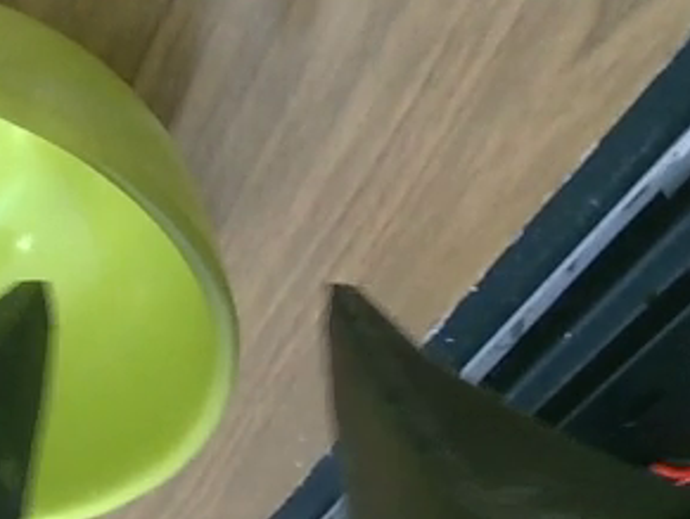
Measure how much further back the spot at column 401, row 295 is relative to the spot at column 226, row 107. In centimetres, please. Number only.
Answer: 4.5
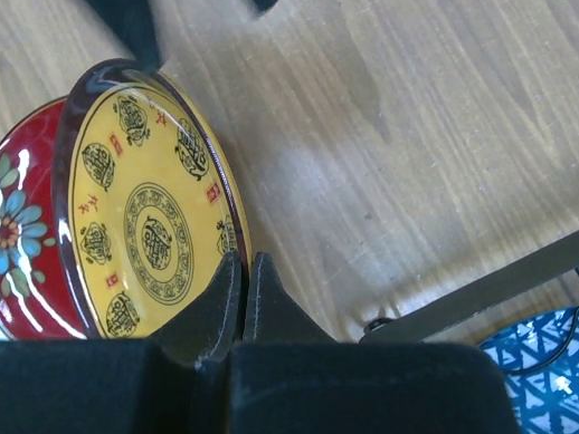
Measure how much further back the red floral plate near column 10, row 234 is relative to the yellow-brown plate near column 148, row 214. In centimetres, please. Number only.
Answer: 5.9
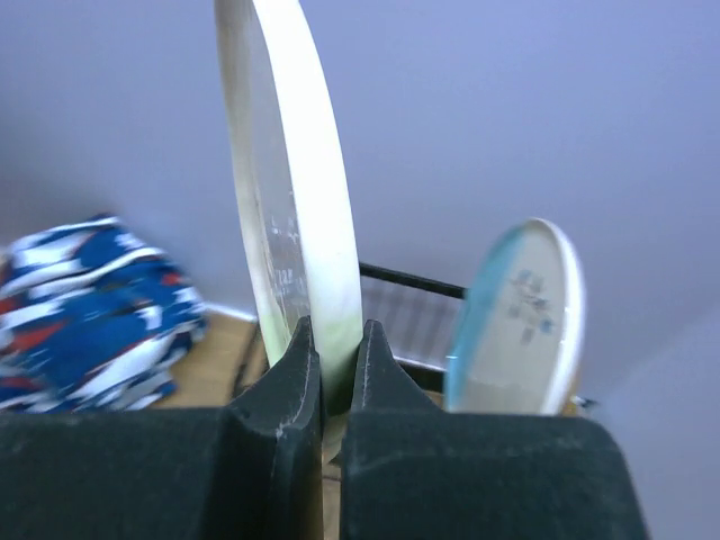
Measure how much further back the spot at column 204, row 378 is relative to the pale blue plate near column 518, row 320. In centimetres, please. Number only.
Answer: 26.2
